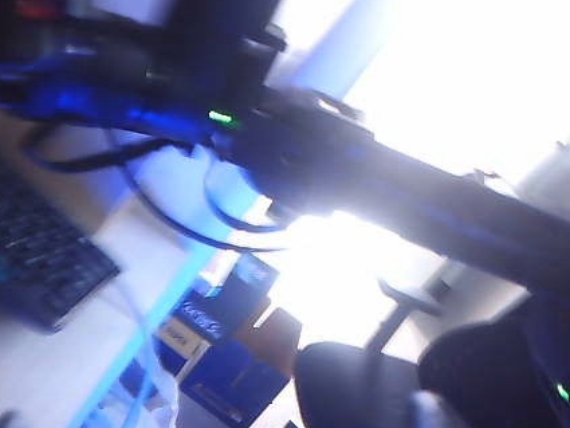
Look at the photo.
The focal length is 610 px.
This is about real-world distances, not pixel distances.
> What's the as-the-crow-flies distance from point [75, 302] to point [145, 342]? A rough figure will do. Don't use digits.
One hundred forty-nine millimetres
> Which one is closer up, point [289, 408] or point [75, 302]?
Point [75, 302]
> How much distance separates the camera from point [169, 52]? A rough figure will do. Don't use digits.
Three hundred two millimetres
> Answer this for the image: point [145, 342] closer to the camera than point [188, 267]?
Yes
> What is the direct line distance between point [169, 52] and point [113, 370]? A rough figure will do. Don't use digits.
Three hundred twenty-three millimetres
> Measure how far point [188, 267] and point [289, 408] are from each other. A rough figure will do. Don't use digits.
One thousand one hundred fourteen millimetres
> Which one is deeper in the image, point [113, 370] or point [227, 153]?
Point [113, 370]
